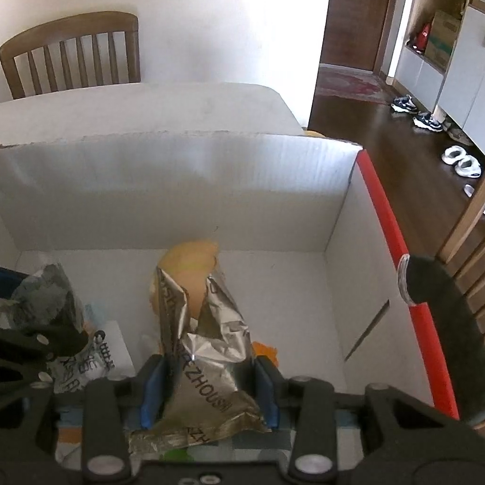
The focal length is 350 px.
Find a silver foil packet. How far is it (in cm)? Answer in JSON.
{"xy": [209, 354], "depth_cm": 13.4}
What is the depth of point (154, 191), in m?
0.247
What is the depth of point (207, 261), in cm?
23.2
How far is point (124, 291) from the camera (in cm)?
27.1
